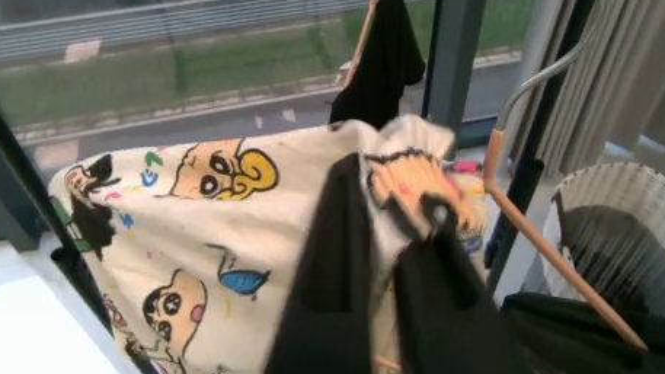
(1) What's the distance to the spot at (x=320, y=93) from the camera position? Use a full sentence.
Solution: Relative to the camera, the spot at (x=320, y=93) sits at a depth of 1.58 metres.
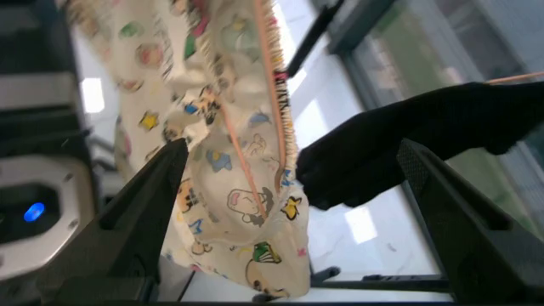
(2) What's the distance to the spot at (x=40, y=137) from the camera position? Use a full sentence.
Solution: Relative to the camera, the spot at (x=40, y=137) sits at a depth of 0.36 metres.
